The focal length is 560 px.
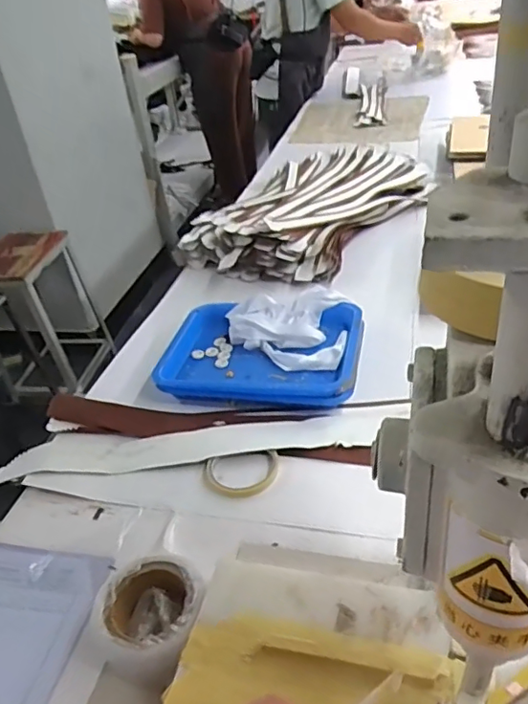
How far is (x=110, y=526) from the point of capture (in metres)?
0.613

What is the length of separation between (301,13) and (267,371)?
1581mm

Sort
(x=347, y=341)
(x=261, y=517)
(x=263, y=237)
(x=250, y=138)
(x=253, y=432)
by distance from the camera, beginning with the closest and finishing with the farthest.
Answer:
(x=261, y=517)
(x=253, y=432)
(x=347, y=341)
(x=263, y=237)
(x=250, y=138)

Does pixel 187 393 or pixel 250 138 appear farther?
pixel 250 138

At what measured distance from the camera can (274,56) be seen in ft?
6.561

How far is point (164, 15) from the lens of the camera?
2.418m

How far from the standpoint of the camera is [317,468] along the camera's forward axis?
2.156 ft

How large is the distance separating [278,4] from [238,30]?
0.605 meters

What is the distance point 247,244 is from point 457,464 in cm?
83.2

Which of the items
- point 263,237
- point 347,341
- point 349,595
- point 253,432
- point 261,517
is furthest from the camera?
point 263,237

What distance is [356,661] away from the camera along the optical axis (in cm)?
42.2

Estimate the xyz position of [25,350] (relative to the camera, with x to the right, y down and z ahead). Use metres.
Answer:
(-0.776, -0.005, 1.814)

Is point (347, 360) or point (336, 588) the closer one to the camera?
point (336, 588)

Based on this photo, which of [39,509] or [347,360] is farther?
[347,360]

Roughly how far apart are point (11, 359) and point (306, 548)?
1486mm

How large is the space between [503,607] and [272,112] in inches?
79.35

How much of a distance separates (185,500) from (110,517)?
0.277ft

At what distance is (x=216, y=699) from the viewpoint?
408 millimetres

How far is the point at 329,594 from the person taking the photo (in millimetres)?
468

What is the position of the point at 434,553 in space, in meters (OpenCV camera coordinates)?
(0.087, 0.103, 0.284)

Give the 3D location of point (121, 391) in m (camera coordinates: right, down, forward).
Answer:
(-0.211, 0.059, 0.824)

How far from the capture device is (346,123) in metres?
1.777

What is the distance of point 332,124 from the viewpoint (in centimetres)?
178.3
